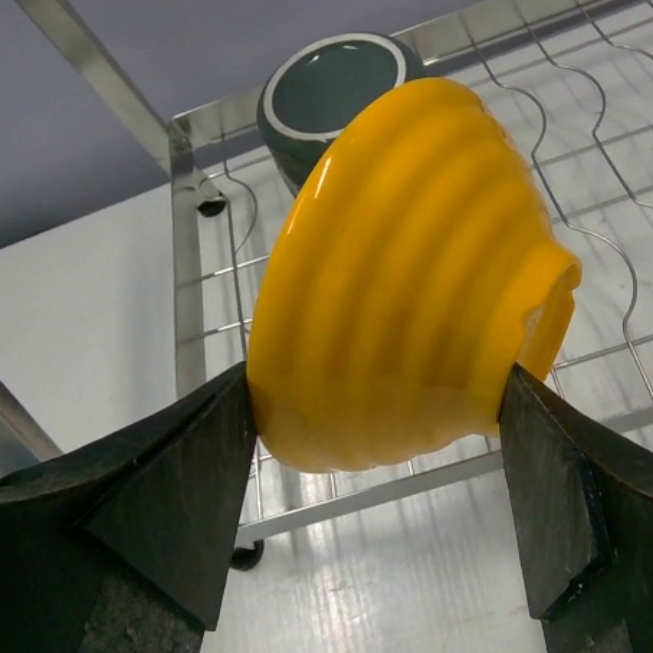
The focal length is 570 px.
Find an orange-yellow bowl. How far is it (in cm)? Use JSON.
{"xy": [402, 265], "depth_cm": 12.5}
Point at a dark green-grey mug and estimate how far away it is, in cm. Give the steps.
Position in the image: (330, 85)
Edges: (268, 147), (389, 37)
Apparent size = √((389 - 268)² + (147 - 37)²) = 164 px
True size ≈ 8.0 cm
Distance from the camera = focal length · true size / apparent size = 570 · 8.0 / 164 = 27.8 cm
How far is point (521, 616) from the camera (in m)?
0.266
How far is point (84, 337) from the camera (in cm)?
41.5
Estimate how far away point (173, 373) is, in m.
0.380
